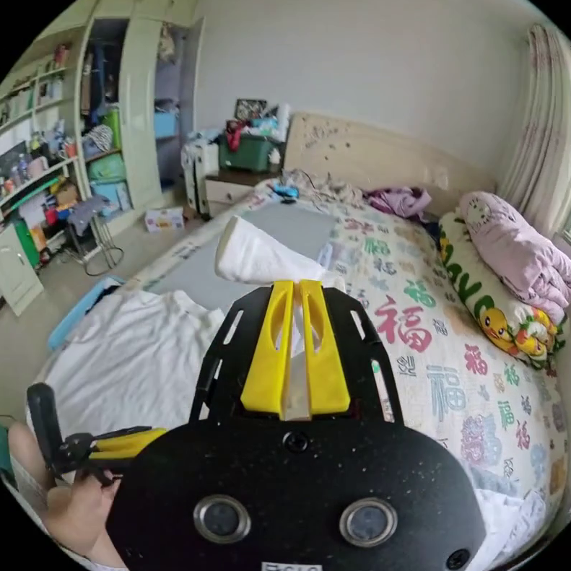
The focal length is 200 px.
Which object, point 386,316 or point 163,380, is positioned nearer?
point 163,380

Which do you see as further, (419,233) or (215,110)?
(215,110)

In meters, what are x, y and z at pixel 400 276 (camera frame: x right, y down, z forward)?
(0.613, -0.051, 0.986)

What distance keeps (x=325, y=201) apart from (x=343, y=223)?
417 mm

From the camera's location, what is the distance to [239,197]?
195.0 cm

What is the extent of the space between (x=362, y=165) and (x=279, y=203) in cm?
112.9

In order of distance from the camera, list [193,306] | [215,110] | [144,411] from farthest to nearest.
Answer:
[215,110], [193,306], [144,411]

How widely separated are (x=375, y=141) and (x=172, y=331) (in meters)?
2.383

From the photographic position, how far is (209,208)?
218.4 cm

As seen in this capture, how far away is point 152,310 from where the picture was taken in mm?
642

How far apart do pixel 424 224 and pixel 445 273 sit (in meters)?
0.804

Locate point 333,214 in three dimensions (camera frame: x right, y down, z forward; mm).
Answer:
(367, -555, 1510)

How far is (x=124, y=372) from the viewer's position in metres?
0.461

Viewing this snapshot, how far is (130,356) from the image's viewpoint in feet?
1.649

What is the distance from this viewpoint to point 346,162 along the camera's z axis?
191.6 centimetres

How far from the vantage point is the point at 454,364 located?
1.944 ft

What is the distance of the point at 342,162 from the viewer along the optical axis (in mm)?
1924

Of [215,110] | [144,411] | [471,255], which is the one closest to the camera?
[144,411]

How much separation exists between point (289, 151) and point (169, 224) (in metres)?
1.630

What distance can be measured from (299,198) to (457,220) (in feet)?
4.337

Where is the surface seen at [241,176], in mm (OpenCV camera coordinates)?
(-478, -1159, 1994)

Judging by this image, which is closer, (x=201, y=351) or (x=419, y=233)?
(x=201, y=351)

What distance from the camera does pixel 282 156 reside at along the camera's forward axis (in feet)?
6.894
